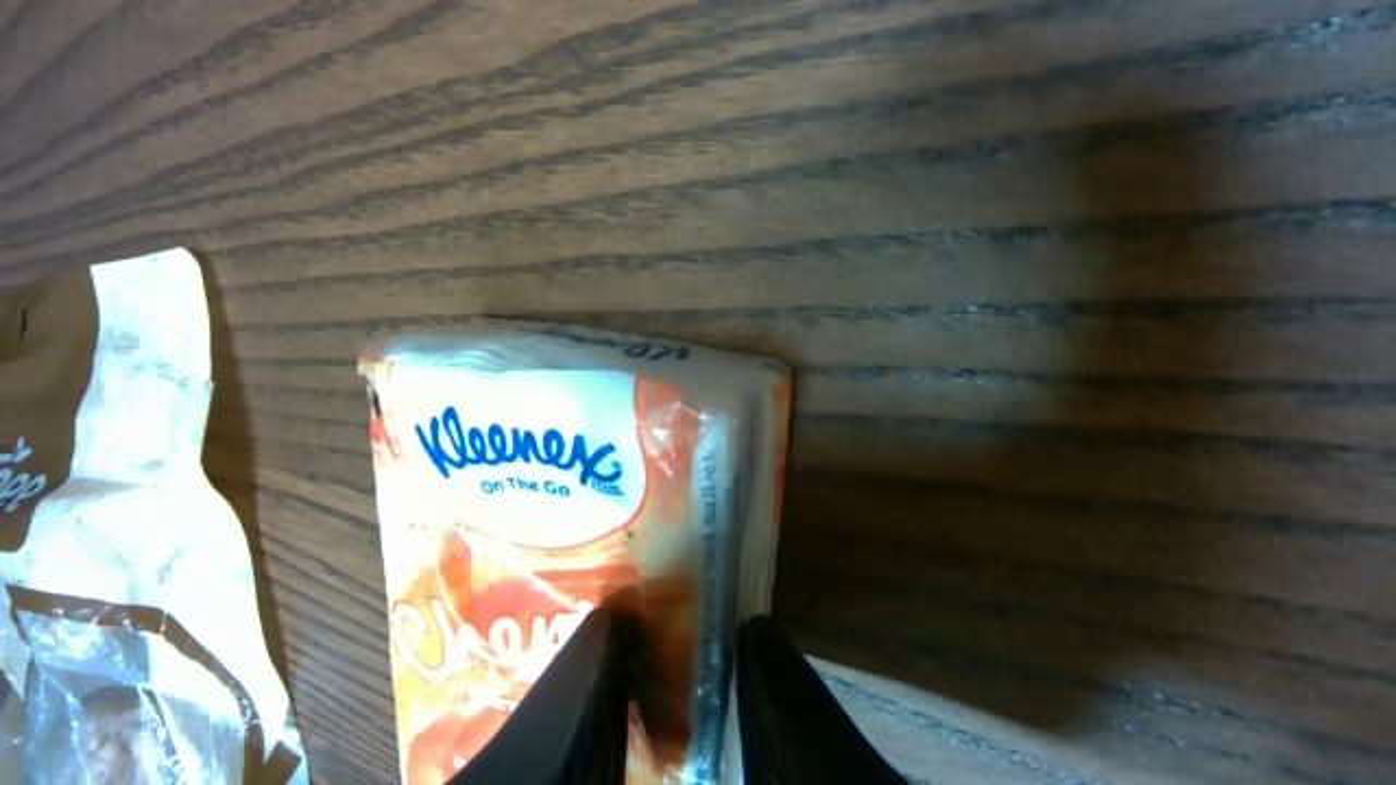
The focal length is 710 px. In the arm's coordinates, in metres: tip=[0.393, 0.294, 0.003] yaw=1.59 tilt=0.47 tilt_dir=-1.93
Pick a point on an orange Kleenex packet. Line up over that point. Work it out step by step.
Orange Kleenex packet: at (546, 502)
Where the gripper would land: (690, 649)
Gap right in the picture ≈ -0.016 m
Gap up in the picture ≈ 0.022 m
Picture right, in the arm's axes = (cos(yaw), sin(yaw)) = (cos(1.59), sin(1.59)) = (-0.019, 1.000)
Picture up, in the arm's axes = (-sin(yaw), cos(yaw)) = (-1.000, -0.019)
Move = gap right × picture right + gap up × picture up = -0.016 × (-0.019, 1.000) + 0.022 × (-1.000, -0.019) = (-0.022, -0.016) m
Goal = tip + move = (0.393, 0.294) + (-0.022, -0.016) = (0.371, 0.278) m
Length of the move = √((-0.022)² + (-0.016)²) = 0.027 m
Lined up before the move (within 0.02 m)? 0.027 ≥ 0.02, so no
